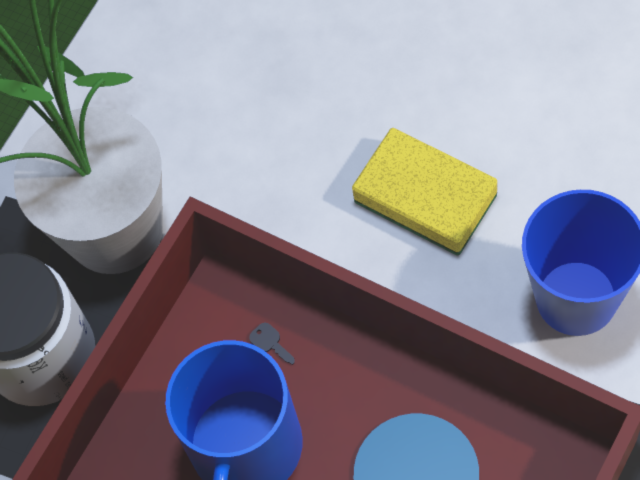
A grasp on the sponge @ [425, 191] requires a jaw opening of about 0.2 feet.
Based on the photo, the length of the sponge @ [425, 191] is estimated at 0.3 feet.
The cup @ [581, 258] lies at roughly 4.2 feet from the camera.
